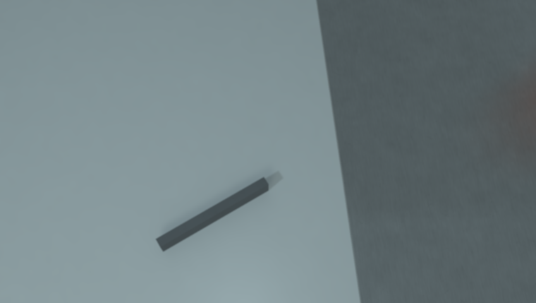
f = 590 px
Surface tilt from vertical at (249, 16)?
Roughly 90 degrees

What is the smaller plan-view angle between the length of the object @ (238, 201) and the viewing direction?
Roughly 58 degrees

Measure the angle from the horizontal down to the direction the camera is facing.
Roughly 66 degrees

